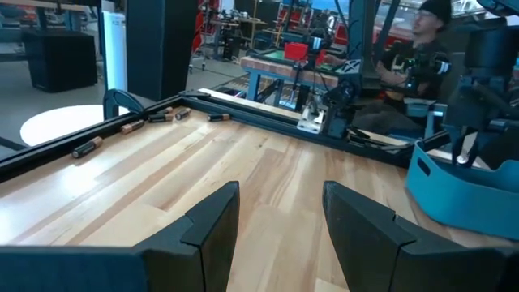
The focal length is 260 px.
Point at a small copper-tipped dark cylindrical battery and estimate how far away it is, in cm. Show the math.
Location: (94, 143)
Edges: (72, 156), (102, 139)
Apparent size = sqrt((102 - 72)^2 + (156 - 139)^2) = 34 px
Physical size: about 4.7 cm
Distance from the camera = focal length * physical size / apparent size = 260 * 4.7 / 34 = 35.9 cm
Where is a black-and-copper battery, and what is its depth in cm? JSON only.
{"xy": [128, 128], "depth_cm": 45.2}
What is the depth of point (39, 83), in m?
2.77
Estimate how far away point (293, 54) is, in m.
1.73
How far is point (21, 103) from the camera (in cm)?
244.2
